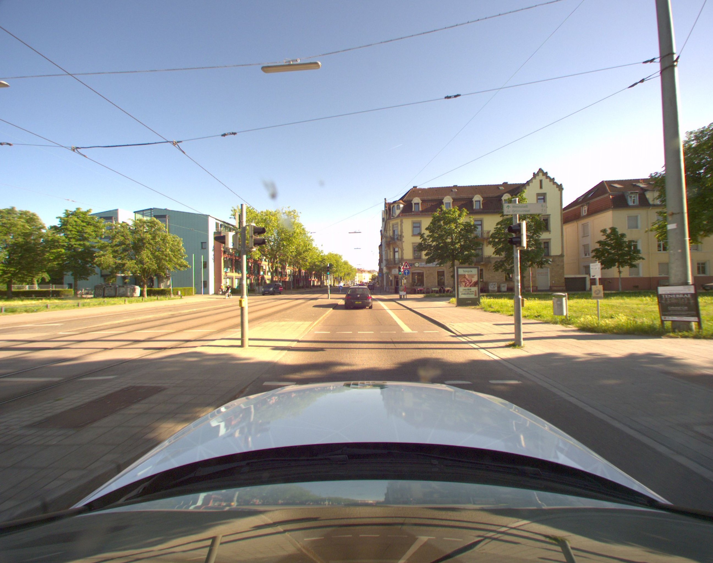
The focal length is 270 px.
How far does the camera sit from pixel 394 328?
9326mm

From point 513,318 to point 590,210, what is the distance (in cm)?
4452

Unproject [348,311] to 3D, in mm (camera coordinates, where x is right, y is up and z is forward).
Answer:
(-760, -1779, 15087)

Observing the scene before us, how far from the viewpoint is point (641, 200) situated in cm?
3676

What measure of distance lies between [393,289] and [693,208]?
3164 cm

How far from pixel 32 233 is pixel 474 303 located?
48601mm

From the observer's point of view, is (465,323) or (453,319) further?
(453,319)

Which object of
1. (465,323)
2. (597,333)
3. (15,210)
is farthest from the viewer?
(15,210)

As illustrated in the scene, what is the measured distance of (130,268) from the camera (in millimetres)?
26604

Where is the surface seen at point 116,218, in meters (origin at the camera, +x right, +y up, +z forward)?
(-41.65, 10.34, 45.41)

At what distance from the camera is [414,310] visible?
14716 mm

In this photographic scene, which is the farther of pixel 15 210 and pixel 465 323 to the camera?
pixel 15 210

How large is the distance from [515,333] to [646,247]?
149 ft

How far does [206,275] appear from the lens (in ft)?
146

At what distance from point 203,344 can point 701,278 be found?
5757 centimetres

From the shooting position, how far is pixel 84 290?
45.5 meters

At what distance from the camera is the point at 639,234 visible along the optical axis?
36668 mm

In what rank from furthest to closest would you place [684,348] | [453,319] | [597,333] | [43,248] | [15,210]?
[15,210], [43,248], [453,319], [597,333], [684,348]

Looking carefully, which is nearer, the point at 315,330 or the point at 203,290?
the point at 315,330

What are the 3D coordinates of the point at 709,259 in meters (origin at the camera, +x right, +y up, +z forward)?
(46.76, 2.70, 35.89)

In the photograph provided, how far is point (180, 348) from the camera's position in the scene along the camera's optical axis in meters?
6.59

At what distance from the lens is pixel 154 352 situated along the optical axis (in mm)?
6256

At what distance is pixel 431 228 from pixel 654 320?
19821mm
